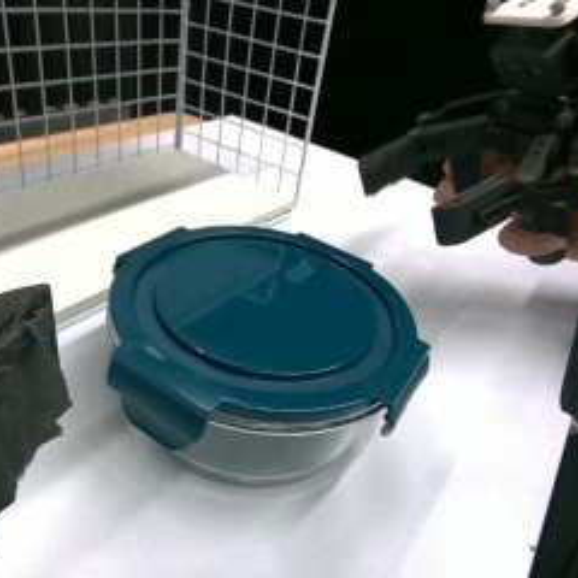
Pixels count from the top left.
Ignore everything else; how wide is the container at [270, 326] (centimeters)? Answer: ~14.2 cm
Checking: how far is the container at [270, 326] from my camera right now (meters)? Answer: ~0.238 m
